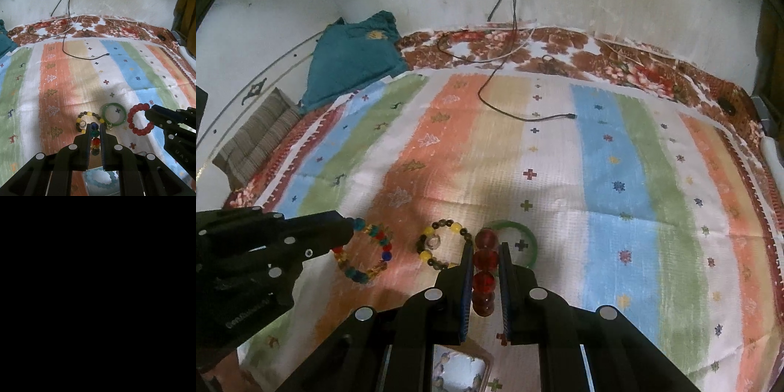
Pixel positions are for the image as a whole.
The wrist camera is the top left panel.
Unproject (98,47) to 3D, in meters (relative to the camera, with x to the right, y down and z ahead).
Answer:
(0.006, -0.258, 0.504)

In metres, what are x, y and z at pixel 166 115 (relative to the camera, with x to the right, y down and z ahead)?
(0.099, 0.025, 0.129)

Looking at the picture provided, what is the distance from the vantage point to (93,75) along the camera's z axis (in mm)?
385

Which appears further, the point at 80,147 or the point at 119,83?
the point at 119,83

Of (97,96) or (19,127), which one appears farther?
(97,96)

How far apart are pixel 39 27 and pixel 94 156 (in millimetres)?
854

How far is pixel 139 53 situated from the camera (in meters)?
0.551

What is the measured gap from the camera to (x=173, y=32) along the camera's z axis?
84.5 centimetres

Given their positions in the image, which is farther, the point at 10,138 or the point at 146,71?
the point at 146,71

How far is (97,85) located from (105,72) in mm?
80

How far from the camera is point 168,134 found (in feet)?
0.312

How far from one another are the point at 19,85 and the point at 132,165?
0.409 m

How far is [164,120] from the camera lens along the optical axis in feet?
0.399

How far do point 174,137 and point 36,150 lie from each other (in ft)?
0.921

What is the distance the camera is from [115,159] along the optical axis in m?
0.067

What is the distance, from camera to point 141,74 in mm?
433

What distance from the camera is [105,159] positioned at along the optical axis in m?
0.066
